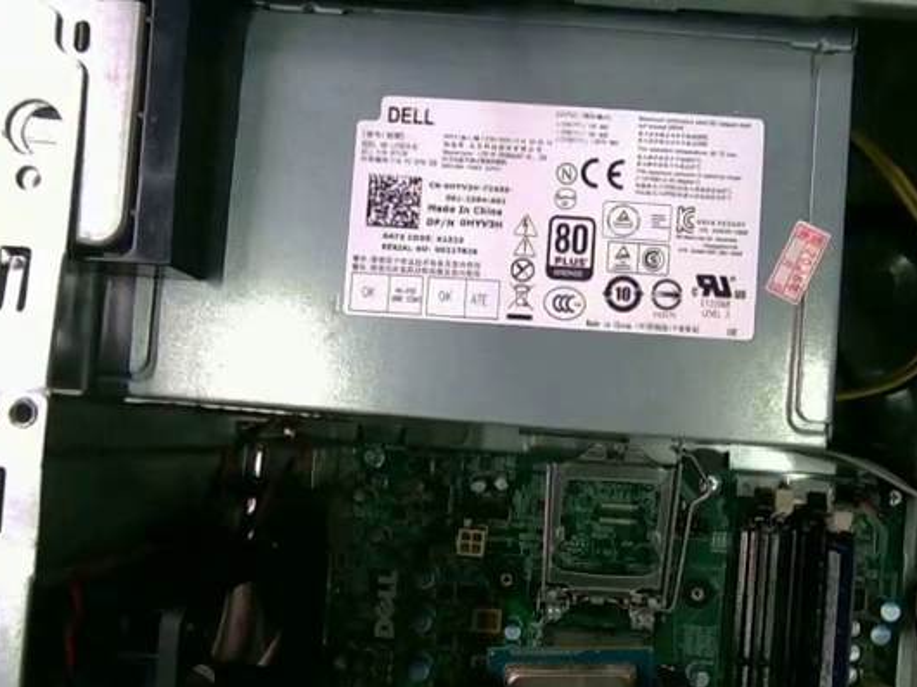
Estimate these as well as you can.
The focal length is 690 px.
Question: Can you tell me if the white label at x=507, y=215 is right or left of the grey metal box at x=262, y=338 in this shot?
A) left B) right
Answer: B

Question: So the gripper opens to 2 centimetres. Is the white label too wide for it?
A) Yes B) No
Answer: A

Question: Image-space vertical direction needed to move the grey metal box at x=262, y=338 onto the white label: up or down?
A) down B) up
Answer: B

